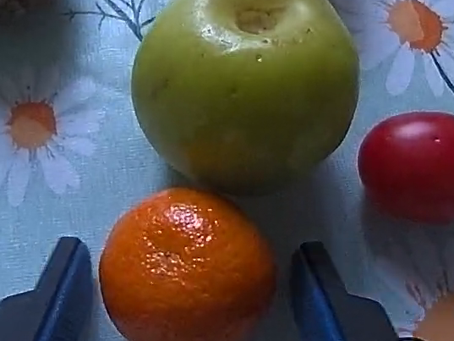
If the red tomato at (422, 166) started tipping sideways toward the small mandarin at (188, 274), which side of the red tomato at (422, 166), right or left as the camera sees it, would need a brace?
left
To make space for a caption beside the red tomato at (422, 166), away from the green apple, should the image be padded on the left or right edge?
right
If the picture loses rows of pixels from its bottom, does the green apple outlast the red tomato at (422, 166)?
yes
If fog creeps into the image from the bottom edge, which of the small mandarin at (188, 274) or the green apple is swallowed first?
the small mandarin
